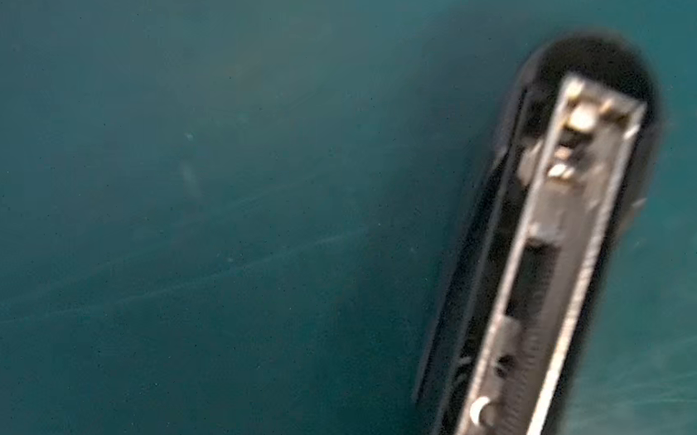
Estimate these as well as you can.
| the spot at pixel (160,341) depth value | 11.9 centimeters |
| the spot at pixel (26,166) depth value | 12.6 centimeters |
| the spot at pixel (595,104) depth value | 10.2 centimeters |
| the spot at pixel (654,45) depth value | 12.2 centimeters |
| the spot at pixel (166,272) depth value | 12.1 centimeters |
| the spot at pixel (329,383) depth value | 11.6 centimeters |
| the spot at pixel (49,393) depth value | 11.9 centimeters |
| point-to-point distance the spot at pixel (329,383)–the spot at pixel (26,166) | 7.4 centimeters |
